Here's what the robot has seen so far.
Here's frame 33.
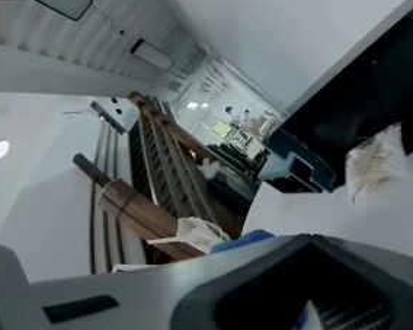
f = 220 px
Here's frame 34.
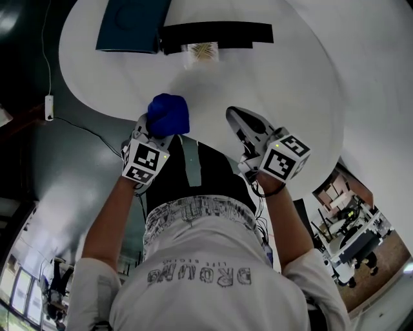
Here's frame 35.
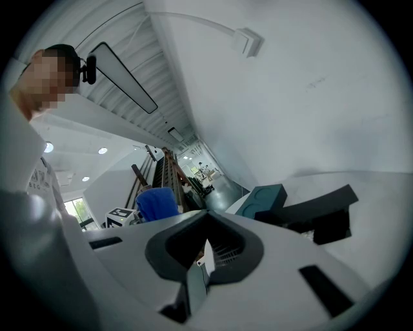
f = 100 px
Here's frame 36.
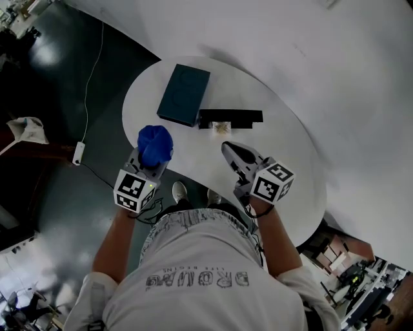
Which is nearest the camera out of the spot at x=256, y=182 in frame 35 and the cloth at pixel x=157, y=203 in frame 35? Of the spot at x=256, y=182 in frame 35 and the cloth at pixel x=157, y=203 in frame 35, the lower depth value goes to the cloth at pixel x=157, y=203 in frame 35.
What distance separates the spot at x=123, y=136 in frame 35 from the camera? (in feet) The range from the camera to the spot at x=123, y=136 in frame 35 is 4.9 ft.
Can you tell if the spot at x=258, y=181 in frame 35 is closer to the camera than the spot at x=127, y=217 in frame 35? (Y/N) N.
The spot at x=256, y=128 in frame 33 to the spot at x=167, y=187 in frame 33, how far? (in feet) The actual distance between the spot at x=256, y=128 in frame 33 and the spot at x=167, y=187 in frame 33 is close to 9.0 ft.
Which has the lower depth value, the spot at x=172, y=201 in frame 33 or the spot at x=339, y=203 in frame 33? Checking the spot at x=172, y=201 in frame 33 against the spot at x=339, y=203 in frame 33, the one with less depth is the spot at x=339, y=203 in frame 33.
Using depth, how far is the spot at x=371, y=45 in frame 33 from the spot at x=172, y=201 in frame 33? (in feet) The distance separating the spot at x=371, y=45 in frame 33 and the spot at x=172, y=201 in frame 33 is roughly 5.8 ft.
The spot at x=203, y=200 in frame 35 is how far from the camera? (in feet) The distance from the camera to the spot at x=203, y=200 in frame 35 comes out to 9.8 ft.
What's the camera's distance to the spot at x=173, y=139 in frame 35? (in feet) The z-distance from the camera to the spot at x=173, y=139 in frame 35 is 12.0 ft.
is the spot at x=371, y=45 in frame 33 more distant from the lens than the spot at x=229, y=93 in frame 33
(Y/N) N.
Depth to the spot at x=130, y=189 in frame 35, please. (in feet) Relative to the camera, the spot at x=130, y=189 in frame 35 sits at a depth of 7.9 ft.
